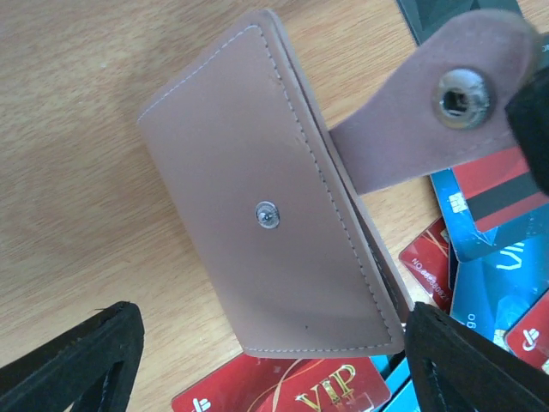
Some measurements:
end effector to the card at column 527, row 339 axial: 4.2 cm
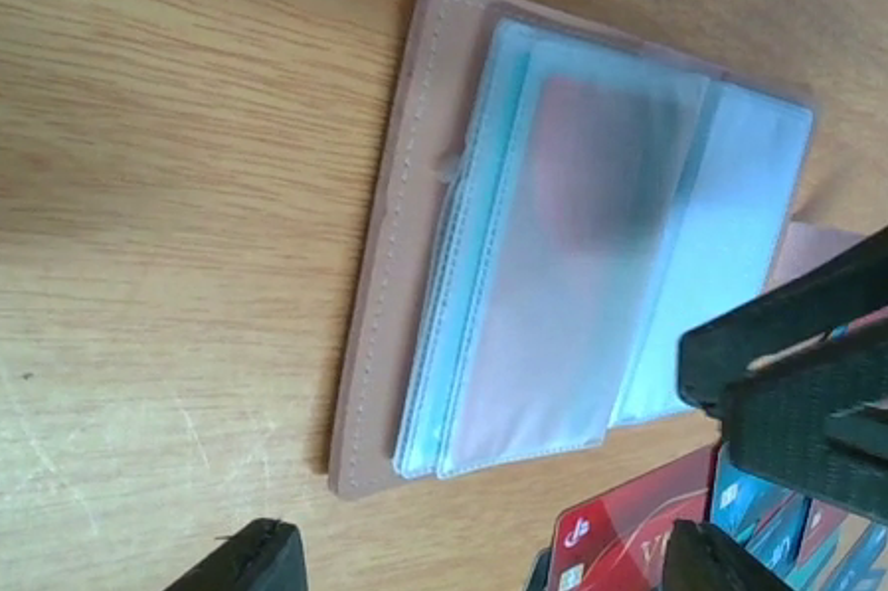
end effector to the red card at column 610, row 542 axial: 12.3 cm
